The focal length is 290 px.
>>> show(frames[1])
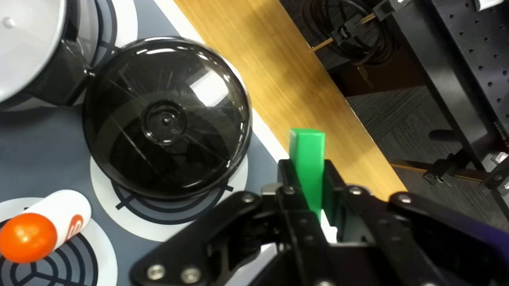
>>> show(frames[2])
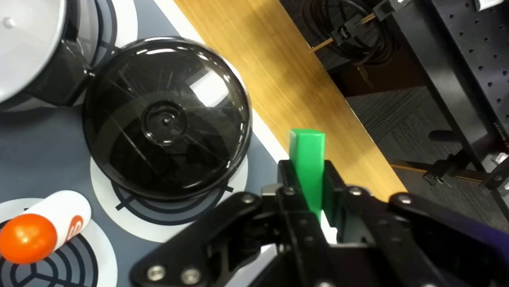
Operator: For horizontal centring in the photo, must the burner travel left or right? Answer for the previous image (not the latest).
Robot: Right.
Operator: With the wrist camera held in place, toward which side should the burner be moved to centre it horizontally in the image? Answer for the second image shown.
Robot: Right.
